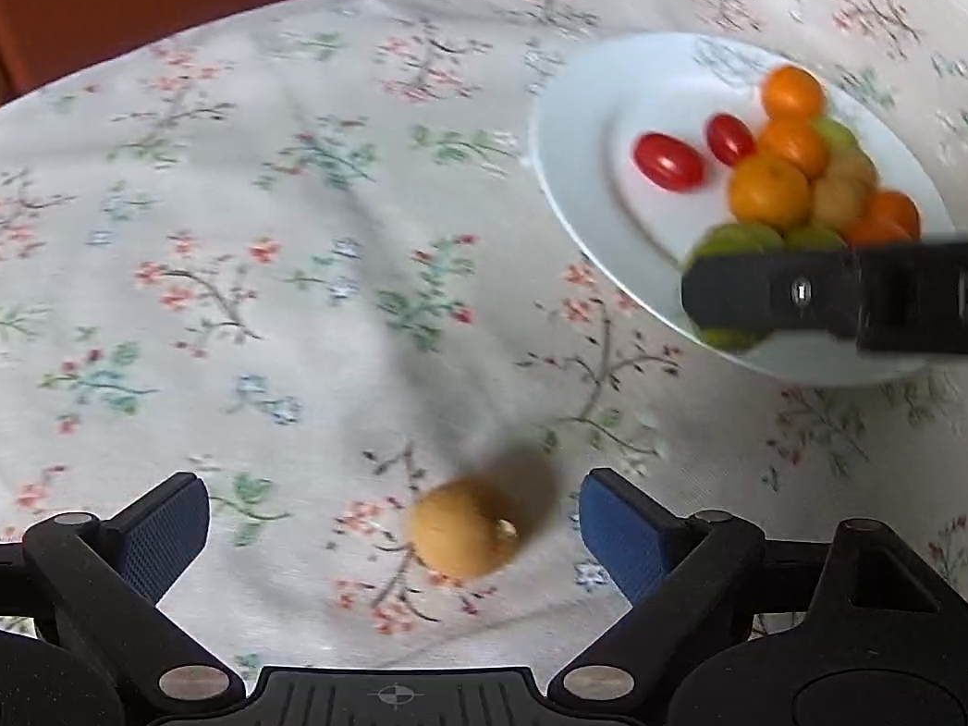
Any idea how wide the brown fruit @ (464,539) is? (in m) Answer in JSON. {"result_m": 0.027}
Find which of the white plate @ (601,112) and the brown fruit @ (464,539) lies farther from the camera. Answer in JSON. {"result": "white plate"}
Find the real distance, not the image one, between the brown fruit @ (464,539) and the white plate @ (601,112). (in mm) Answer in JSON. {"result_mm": 199}
